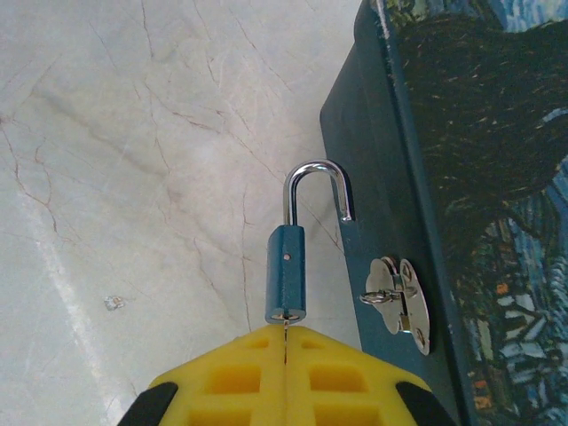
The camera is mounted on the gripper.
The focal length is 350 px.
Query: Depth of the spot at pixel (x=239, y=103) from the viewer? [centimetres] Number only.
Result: 15.4
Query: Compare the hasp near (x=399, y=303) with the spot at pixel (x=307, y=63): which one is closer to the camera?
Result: hasp near (x=399, y=303)
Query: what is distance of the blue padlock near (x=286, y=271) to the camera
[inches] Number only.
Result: 3.7
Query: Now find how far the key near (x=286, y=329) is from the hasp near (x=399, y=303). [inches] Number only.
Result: 1.2
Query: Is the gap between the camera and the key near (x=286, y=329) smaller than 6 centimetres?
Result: No.
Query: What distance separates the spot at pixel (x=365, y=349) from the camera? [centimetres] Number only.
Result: 14.0
